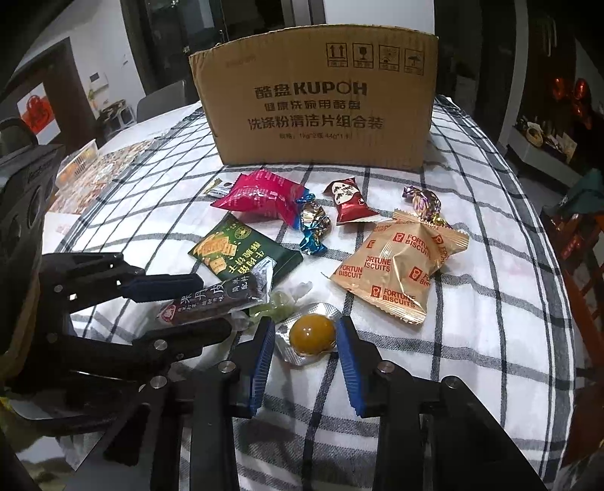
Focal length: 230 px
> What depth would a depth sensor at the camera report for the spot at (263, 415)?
Approx. 108 millimetres.
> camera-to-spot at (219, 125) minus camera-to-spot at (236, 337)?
Approx. 73 millimetres.
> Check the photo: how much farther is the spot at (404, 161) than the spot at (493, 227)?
Approx. 45 millimetres.
